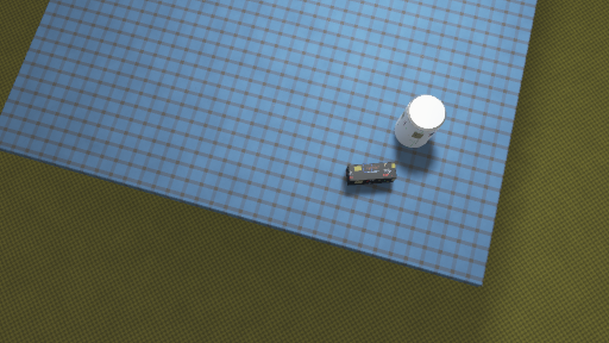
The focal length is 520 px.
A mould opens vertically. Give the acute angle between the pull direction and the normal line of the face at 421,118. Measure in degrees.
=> ~1°
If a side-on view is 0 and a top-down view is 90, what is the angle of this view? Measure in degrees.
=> ~74°
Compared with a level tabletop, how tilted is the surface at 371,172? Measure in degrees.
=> ~0°
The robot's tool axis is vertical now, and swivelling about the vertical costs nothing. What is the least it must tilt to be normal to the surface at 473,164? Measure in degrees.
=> ~0°
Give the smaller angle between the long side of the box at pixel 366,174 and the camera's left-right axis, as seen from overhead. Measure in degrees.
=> ~5°
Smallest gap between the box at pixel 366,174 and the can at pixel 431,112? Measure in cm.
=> ~5.3 centimetres
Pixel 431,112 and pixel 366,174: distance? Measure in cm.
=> ~16.7 centimetres
